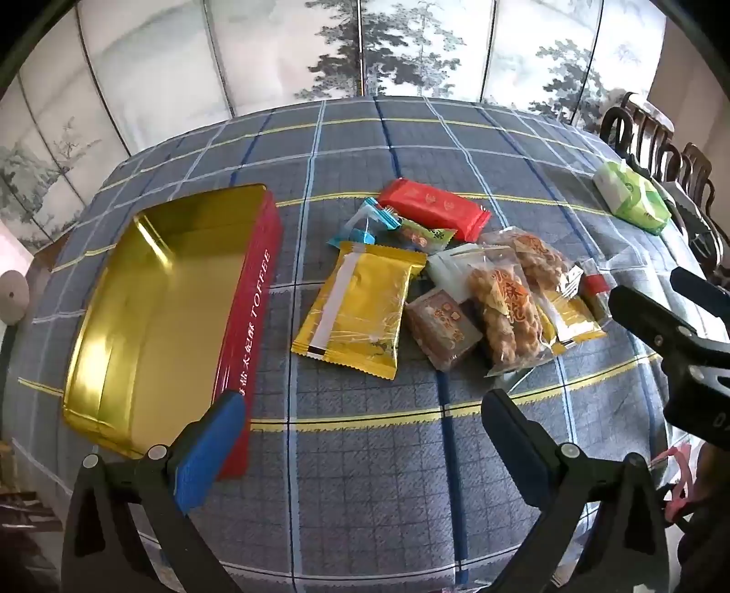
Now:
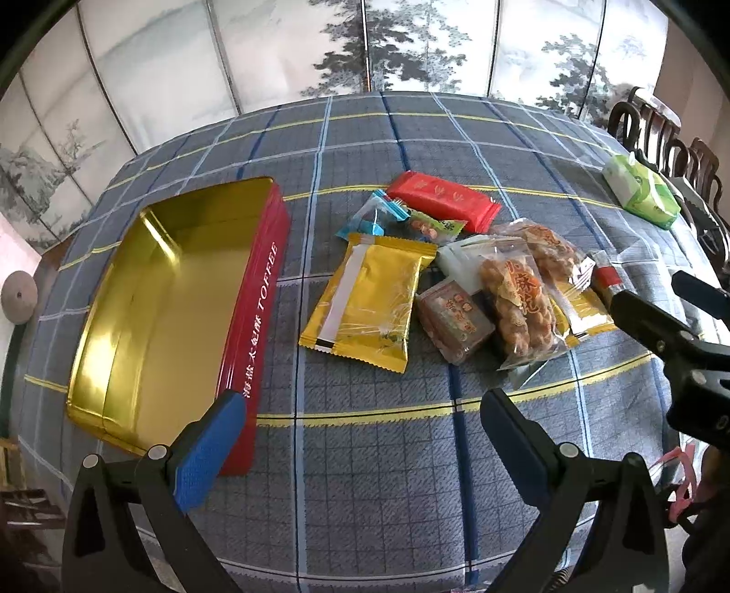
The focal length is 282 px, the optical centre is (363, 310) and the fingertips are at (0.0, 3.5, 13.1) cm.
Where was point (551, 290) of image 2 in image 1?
[538, 298]
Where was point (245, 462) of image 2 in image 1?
[242, 464]
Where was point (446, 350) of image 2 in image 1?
[435, 357]
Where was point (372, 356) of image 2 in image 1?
[363, 363]
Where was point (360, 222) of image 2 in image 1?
[351, 231]
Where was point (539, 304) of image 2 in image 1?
[526, 313]
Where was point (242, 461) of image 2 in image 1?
[238, 465]
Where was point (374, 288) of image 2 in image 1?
[365, 296]
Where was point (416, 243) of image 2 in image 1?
[406, 252]
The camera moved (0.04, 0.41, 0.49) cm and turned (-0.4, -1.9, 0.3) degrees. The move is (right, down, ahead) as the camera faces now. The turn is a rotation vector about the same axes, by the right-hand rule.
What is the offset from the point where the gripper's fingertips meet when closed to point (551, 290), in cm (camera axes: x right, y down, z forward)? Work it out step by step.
In image 1: (538, 298)
Lens distortion: too large to triangulate
Estimated depth: about 17.4 cm
Right of the camera: about 13.8 cm
Down from the camera: about -1.5 cm
Offset = (right, down, depth) - fingertips = (13.8, -1.5, 17.4) - (0.0, 3.5, 13.1) = (13.8, -5.0, 4.3) cm
Would closing now pinch that exact spot? no
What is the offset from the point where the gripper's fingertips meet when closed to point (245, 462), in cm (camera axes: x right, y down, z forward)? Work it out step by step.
In image 1: (242, 464)
Lens distortion: too large to triangulate
Estimated depth: about 14.8 cm
Right of the camera: about -7.5 cm
Down from the camera: about 9.6 cm
Offset = (right, down, depth) - fingertips = (-7.5, 9.6, 14.8) - (0.0, 3.5, 13.1) = (-7.5, 6.1, 1.7) cm
Would closing now pinch that exact spot? no
